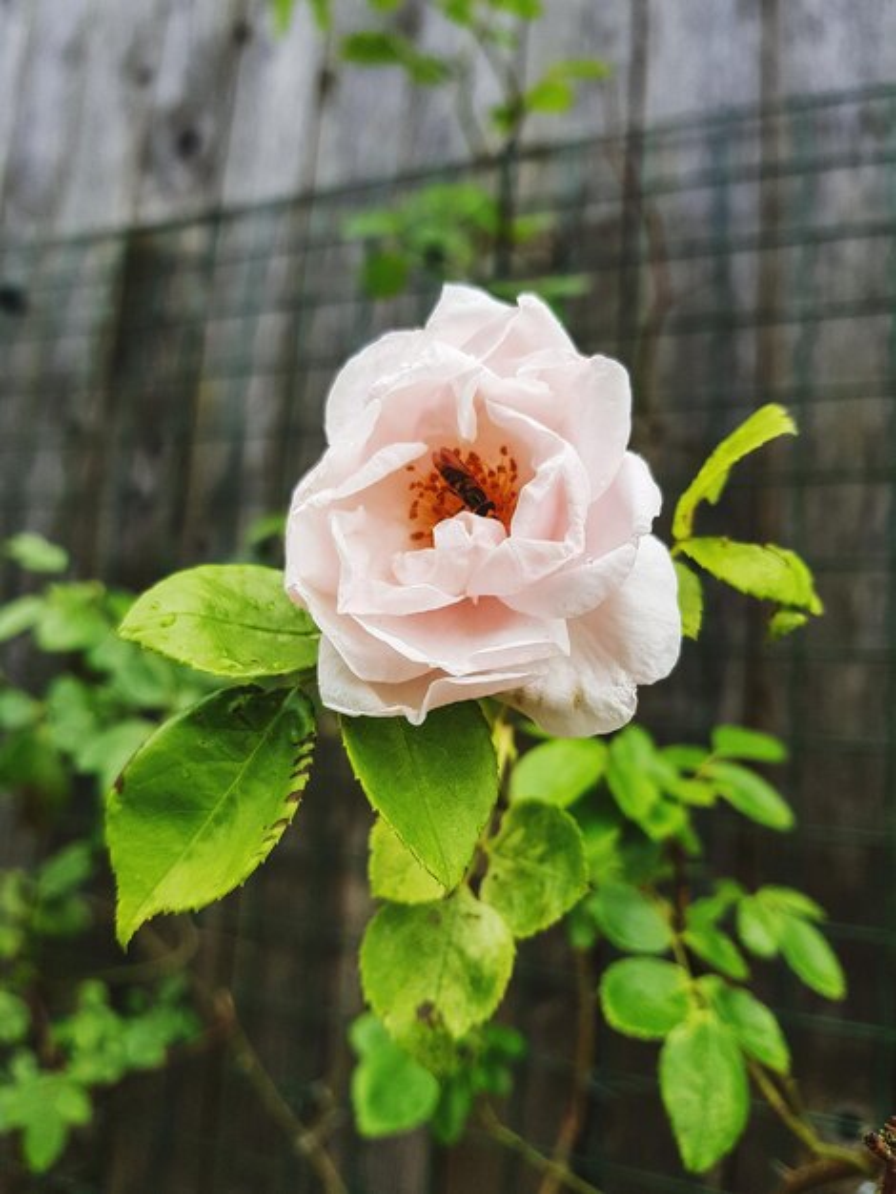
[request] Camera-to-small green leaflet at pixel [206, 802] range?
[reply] The small green leaflet at pixel [206, 802] lies at roughly 7.7 inches from the camera.
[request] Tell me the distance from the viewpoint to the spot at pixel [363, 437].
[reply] The spot at pixel [363, 437] is at a depth of 7.8 inches.
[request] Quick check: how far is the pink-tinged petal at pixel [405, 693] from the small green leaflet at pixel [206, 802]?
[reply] Straight-line distance, the pink-tinged petal at pixel [405, 693] to the small green leaflet at pixel [206, 802]: 1.5 inches.
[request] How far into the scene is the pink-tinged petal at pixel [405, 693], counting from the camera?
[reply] The pink-tinged petal at pixel [405, 693] has a depth from the camera of 7.4 inches.
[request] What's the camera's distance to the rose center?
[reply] The camera depth at the rose center is 8.2 inches.
